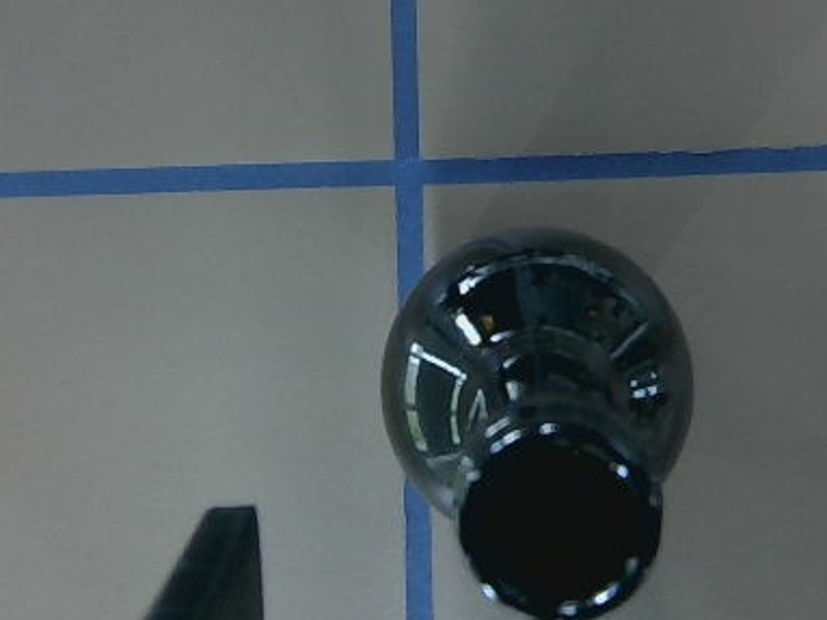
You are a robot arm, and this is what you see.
### Report the horizontal and vertical correction that brings the gripper in line with the bottle located at 482,435. No need to be exact.
12 mm left, 22 mm up

### Estimate depth: the bottle located at 482,435. No need to be exact.
142 mm

